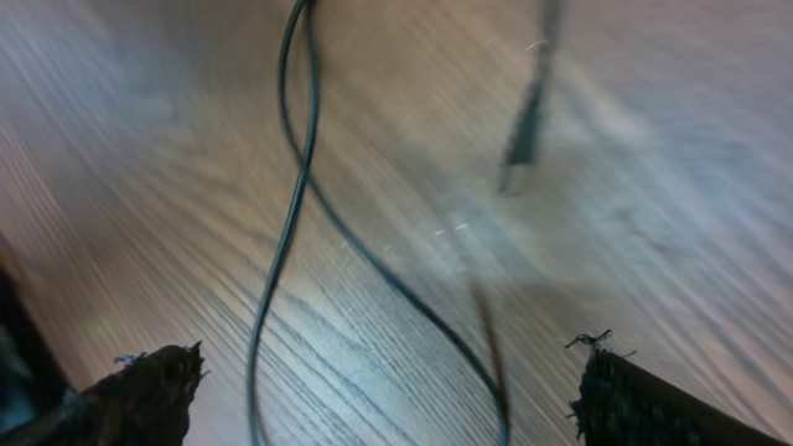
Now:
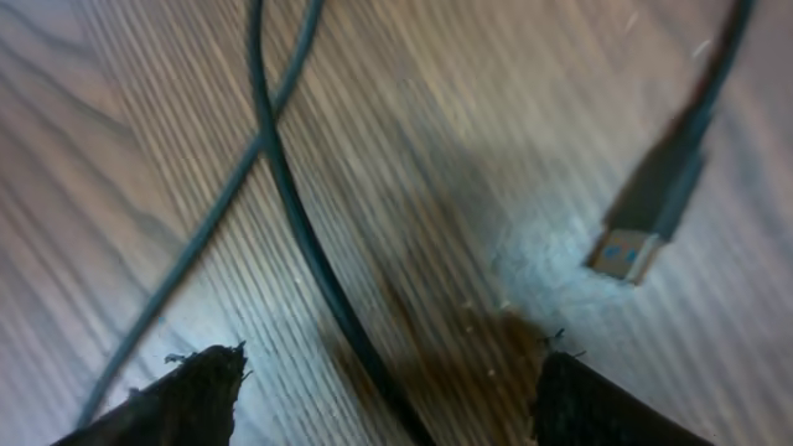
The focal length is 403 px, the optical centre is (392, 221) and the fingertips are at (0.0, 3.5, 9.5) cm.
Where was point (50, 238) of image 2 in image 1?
[210, 258]
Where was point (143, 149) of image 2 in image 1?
[245, 195]
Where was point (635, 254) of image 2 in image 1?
[517, 178]
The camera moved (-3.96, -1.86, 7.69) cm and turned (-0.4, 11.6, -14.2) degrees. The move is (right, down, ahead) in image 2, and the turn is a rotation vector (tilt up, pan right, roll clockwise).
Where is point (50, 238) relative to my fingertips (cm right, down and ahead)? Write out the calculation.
In image 1: (210, 258)
Lens distortion: small
Corrected for the turn = (210, 258) rotated by (0.4, -11.6, 14.2) degrees = (97, 197)
Disparity in x = 97 - 50 = 47 px
Pixels from centre = 97 - 392 = -295 px
Depth = (focal length × move right - pixels from centre × move ahead) / disparity = (403 × (-3.96) - (-295) × 7.69) / 47 = (-1595.88 - (-2268.55)) / 47 = 672.67 / 47 = 14.3 cm
Right of the camera ≈ -12.3 cm
Down from the camera ≈ 0.6 cm
From the fingertips = (right, down, depth) - fingertips = (-12.3, 0.6, 14.3) - (0.0, 3.5, 9.5) = (-12.3, -2.9, 4.8) cm
Is that point where the fingertips would close? no
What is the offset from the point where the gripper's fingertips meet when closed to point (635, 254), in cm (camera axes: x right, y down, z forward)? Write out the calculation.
In image 1: (517, 178)
Lens distortion: small
Corrected for the turn = (517, 178) rotated by (0.4, -11.6, 14.2) degrees = (439, 198)
Disparity in x = 439 - 635 = -196 px
Pixels from centre = 439 - 392 = 47 px
Depth = (focal length × move right - pixels from centre × move ahead) / disparity = (403 × (-3.96) - 47 × 7.69) / (-196) = (-1595.88 - 361.43) / (-196) = -1957.31 / (-196) = 10.0 cm
Right of the camera = (x - centre x) × depth / focal length = (635 - 392) × 10.0 / 403 = 6.0 cm
Down from the camera = (y - centre y) × depth / focal length = (254 - 221) × 10.0 / 403 = 0.8 cm
From the fingertips = (right, down, depth) - fingertips = (6.0, 0.8, 10.0) - (0.0, 3.5, 9.5) = (6.0, -2.7, 0.5) cm
Is that point where the fingertips would close? no
